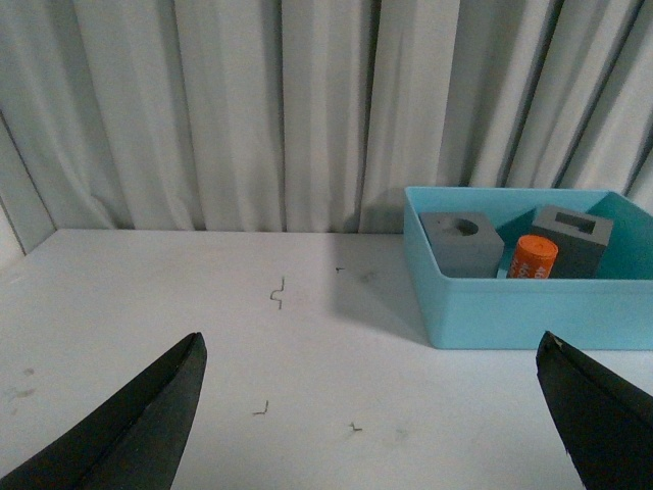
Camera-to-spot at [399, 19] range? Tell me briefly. Roughly 19.0 in from the viewpoint.
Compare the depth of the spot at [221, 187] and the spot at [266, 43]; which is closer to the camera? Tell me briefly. The spot at [266, 43] is closest.
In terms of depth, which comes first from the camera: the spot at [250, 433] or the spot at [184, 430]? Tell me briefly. The spot at [184, 430], I think.
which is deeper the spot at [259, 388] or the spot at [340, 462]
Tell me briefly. The farther one is the spot at [259, 388].
